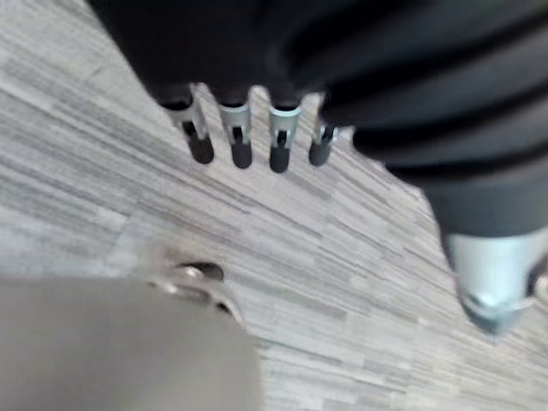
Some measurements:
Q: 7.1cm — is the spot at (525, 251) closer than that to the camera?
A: no
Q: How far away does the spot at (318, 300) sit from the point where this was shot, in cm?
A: 72.7cm
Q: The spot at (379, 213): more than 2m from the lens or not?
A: no
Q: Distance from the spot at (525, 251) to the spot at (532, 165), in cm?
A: 7.6cm
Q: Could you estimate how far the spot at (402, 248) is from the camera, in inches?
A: 35.6in
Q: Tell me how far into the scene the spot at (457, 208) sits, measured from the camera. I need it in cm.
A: 14.3cm
